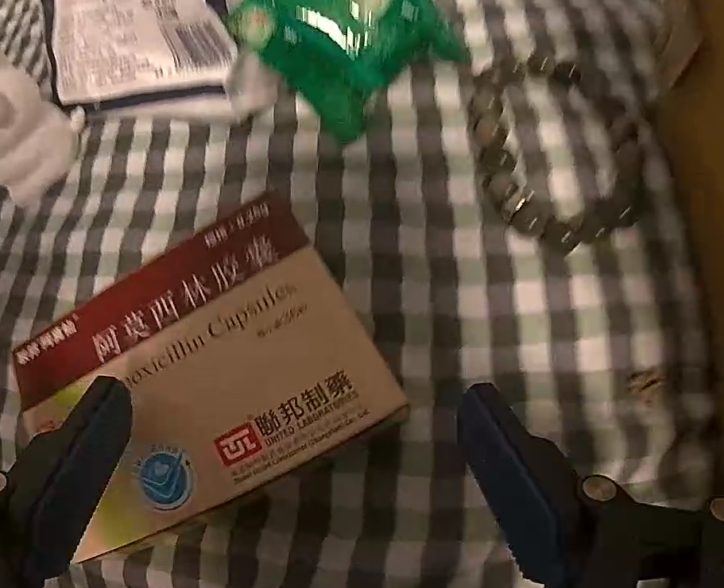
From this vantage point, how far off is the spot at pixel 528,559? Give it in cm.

8 centimeters

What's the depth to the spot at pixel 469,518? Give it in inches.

5 inches

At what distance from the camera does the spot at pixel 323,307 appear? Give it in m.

0.12 meters

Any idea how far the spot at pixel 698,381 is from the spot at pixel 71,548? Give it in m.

0.17 meters

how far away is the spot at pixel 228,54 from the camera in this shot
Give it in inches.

7 inches

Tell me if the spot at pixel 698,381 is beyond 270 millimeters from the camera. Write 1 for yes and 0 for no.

0

